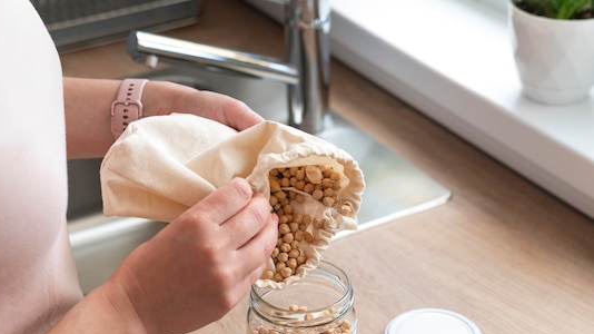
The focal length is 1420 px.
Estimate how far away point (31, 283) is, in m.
1.082
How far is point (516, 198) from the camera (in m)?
1.447
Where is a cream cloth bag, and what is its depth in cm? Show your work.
Pixel: (227, 154)
Opposite edges: (107, 154), (358, 205)
Size in pixels = sqrt((358 - 107)^2 + (205 - 154)^2) = 256 px
Actual size ≈ 20.0 cm
Distance from the camera = focal length * actual size / size in pixels = 1420 * 20.0 / 256 = 110.9 cm
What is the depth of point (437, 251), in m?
1.374
